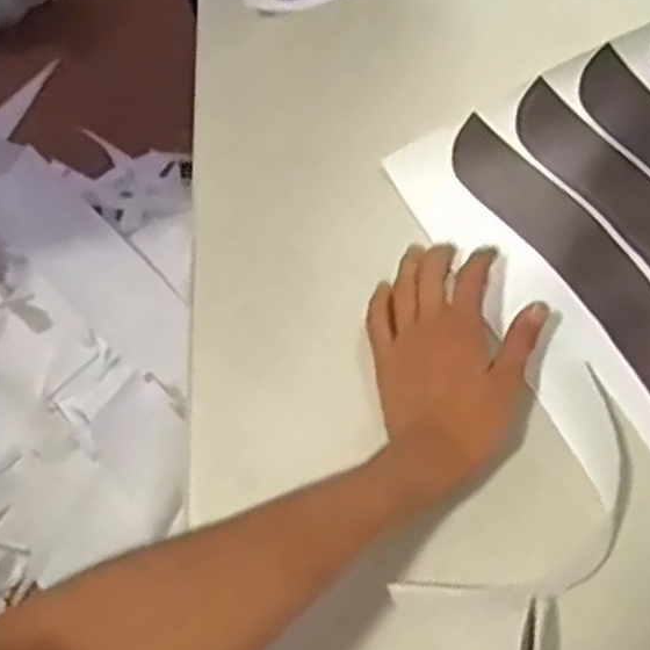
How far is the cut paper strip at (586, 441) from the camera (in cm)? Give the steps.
Endpoints: (579, 360), (408, 607)
True span ≈ 18.6 cm
Span in the image = √((579 - 408)² + (607 - 360)²) = 300 px
Focal length ≈ 880 px
Distance = focal length · true span / span in the image = 880 · 18.6 / 300 = 54.6 cm
